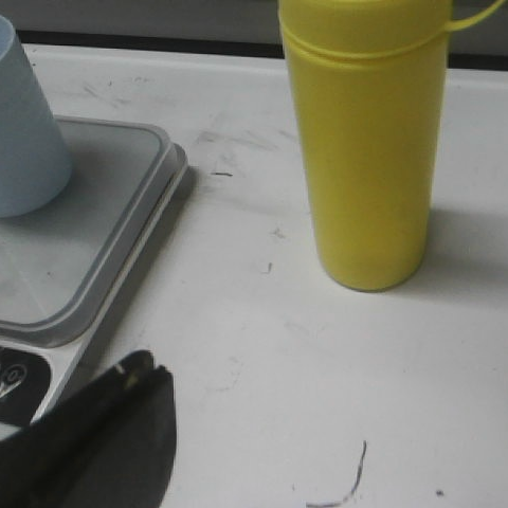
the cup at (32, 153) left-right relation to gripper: left
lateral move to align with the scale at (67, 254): left: 140 millimetres
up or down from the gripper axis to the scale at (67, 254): down
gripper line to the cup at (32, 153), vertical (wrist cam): up: 20 millimetres
